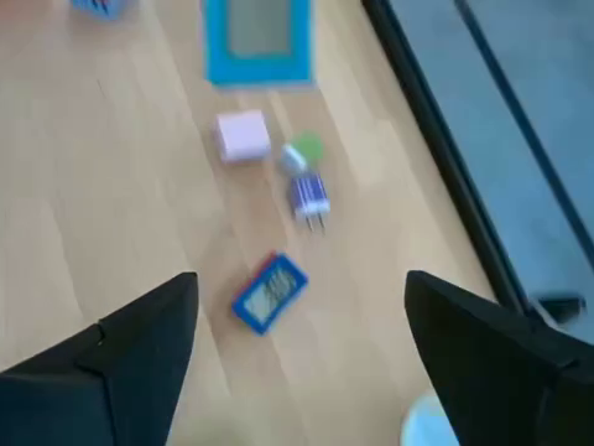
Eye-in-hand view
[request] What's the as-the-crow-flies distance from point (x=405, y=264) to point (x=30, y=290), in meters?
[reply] About 0.338 meters
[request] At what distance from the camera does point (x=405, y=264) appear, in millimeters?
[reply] About 413 millimeters
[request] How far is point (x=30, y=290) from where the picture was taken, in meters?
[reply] About 0.302 meters
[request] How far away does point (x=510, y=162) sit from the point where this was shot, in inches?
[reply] About 65.5 inches
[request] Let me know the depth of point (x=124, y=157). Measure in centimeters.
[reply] About 35.0 centimeters
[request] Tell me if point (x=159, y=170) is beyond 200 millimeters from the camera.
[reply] Yes
